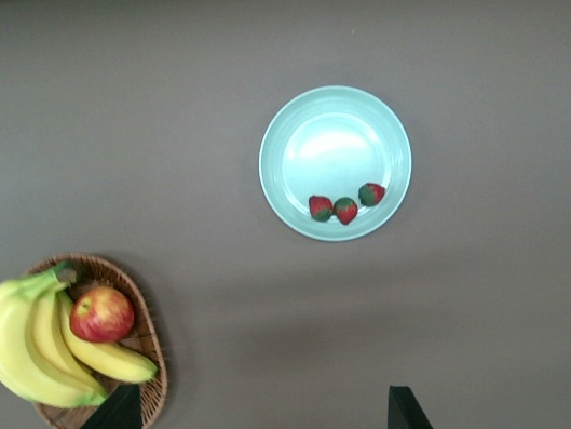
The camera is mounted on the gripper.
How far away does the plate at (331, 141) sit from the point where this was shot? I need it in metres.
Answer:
0.56 m
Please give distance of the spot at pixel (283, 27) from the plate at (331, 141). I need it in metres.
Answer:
0.16 m
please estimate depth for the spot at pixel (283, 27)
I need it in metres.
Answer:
0.56 m
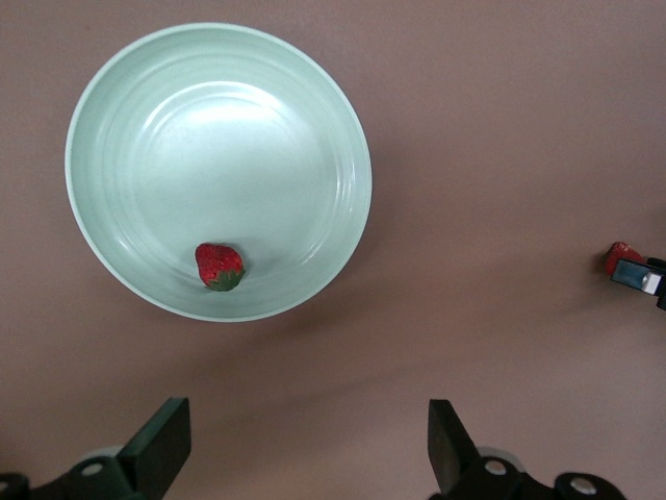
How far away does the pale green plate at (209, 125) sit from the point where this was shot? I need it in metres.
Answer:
0.28 m
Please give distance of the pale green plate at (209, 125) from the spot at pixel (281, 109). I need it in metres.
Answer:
0.05 m
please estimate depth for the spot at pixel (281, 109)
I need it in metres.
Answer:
0.28 m
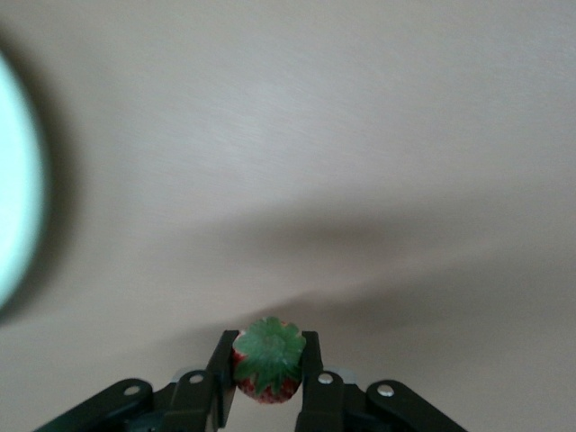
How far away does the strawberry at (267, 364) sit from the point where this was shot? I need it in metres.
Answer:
0.13 m
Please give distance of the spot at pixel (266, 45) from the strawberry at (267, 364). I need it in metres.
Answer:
0.15 m
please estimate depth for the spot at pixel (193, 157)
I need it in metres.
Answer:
0.19 m
